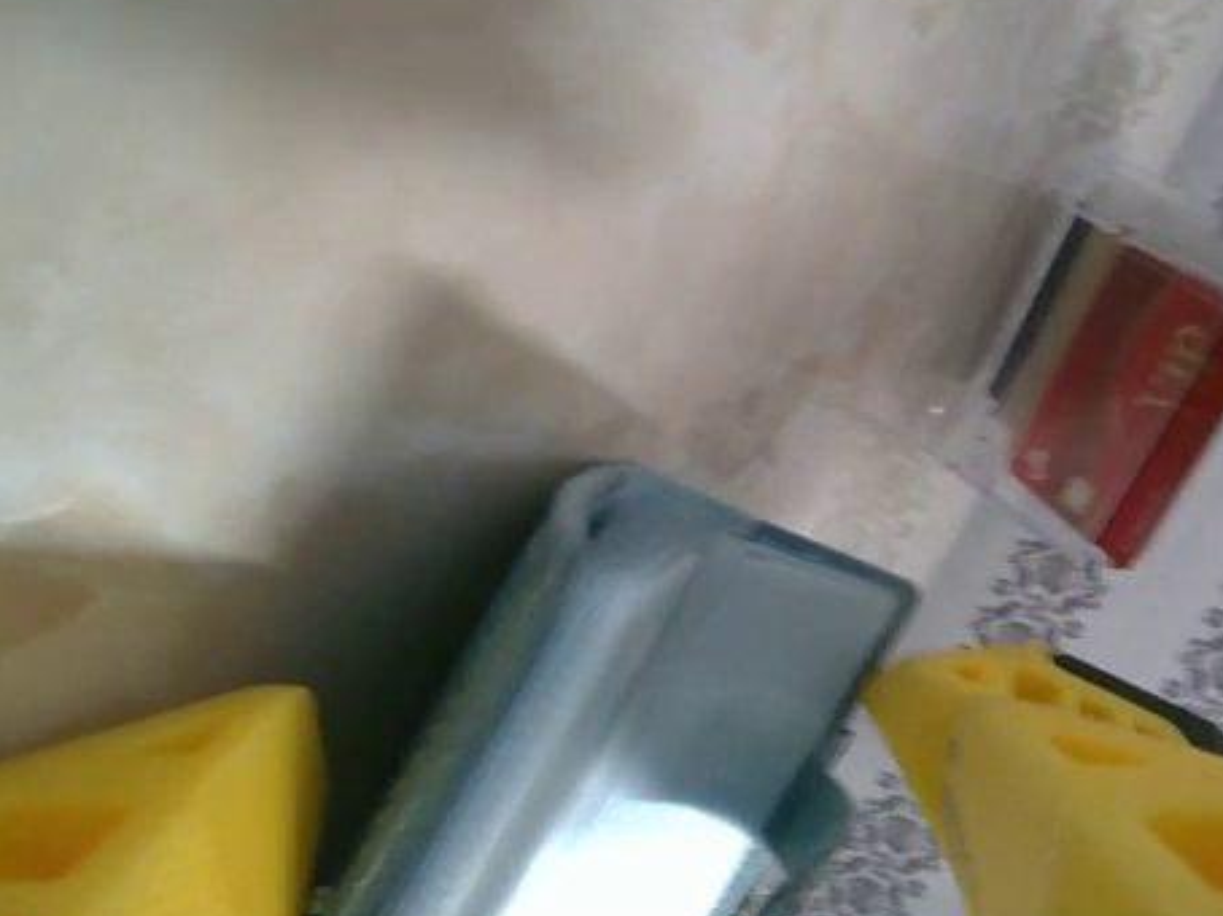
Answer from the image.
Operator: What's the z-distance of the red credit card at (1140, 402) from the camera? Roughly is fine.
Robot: about 13 inches
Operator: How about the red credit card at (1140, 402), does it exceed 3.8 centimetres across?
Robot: yes
